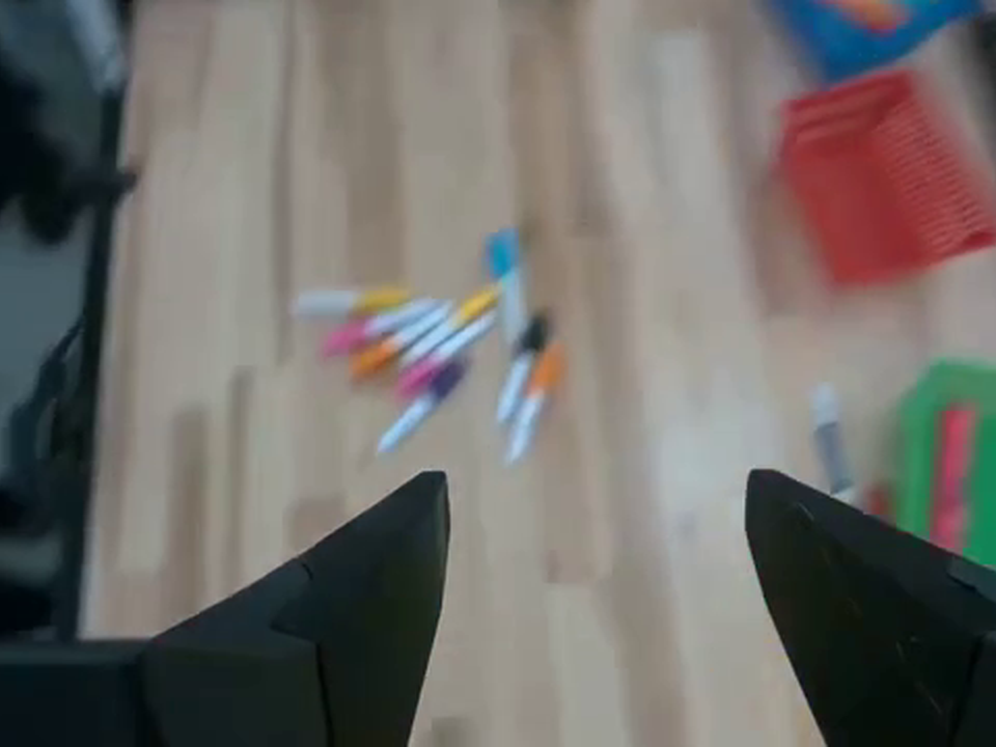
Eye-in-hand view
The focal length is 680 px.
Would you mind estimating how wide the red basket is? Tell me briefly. 4.6 inches or so.
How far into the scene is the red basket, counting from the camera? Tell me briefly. Estimated at 20.9 inches.
